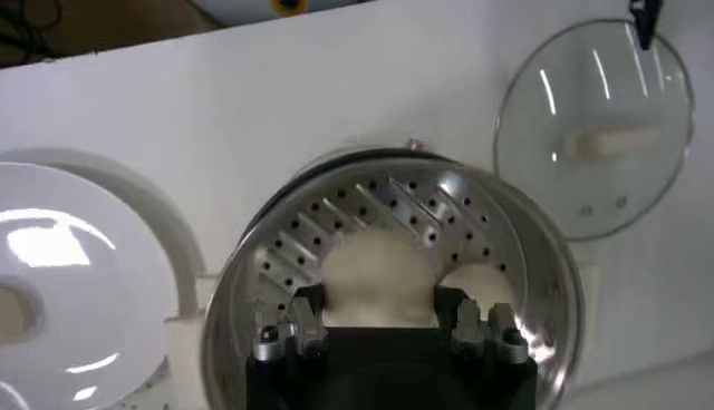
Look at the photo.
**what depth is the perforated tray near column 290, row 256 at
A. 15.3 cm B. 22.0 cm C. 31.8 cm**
C

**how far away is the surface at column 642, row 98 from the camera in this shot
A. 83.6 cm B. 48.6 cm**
B

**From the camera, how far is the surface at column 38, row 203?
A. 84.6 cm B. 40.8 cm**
B

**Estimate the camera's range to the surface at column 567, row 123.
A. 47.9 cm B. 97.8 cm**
A

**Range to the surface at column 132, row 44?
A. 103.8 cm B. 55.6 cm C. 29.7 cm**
A

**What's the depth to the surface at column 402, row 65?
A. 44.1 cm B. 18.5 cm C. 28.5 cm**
A

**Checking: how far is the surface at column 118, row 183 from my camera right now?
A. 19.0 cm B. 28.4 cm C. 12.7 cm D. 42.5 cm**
D

